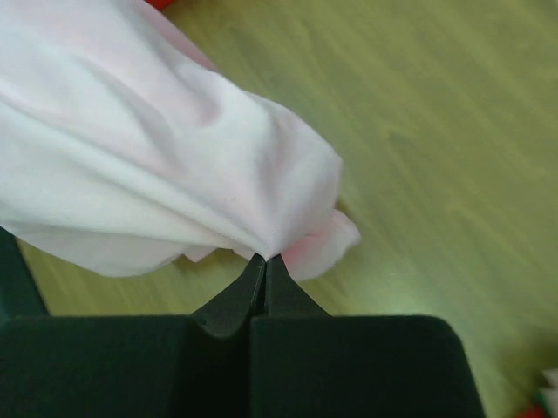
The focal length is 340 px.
<question>camera to the fabric at (157, 174) longer than camera to the spot at pixel (368, 266)? Format: JSON</question>
<answer>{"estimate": false}</answer>
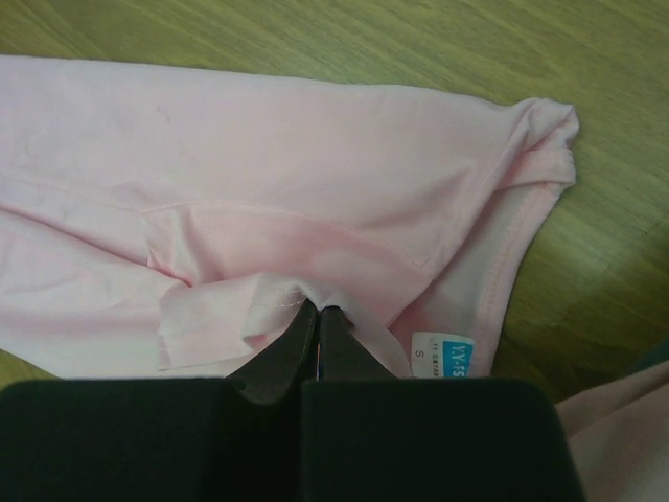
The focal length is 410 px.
<question>camera to the pink t-shirt at (262, 157) longer than camera to the spot at pixel (438, 48)? Format: JSON</question>
<answer>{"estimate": true}</answer>
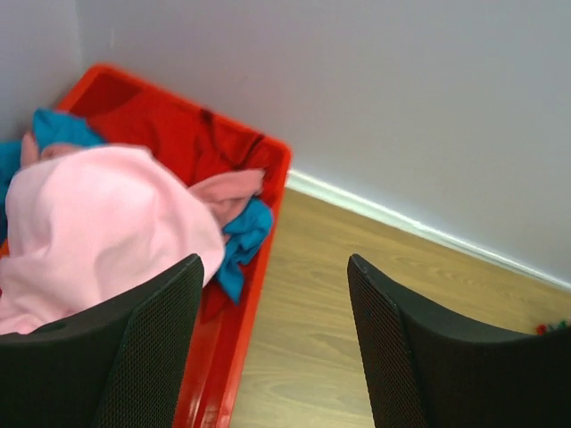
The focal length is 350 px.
<question>camera to the spot at pixel (547, 206) longer than camera to the teal shirt at (245, 236)? Format: JSON</question>
<answer>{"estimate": true}</answer>
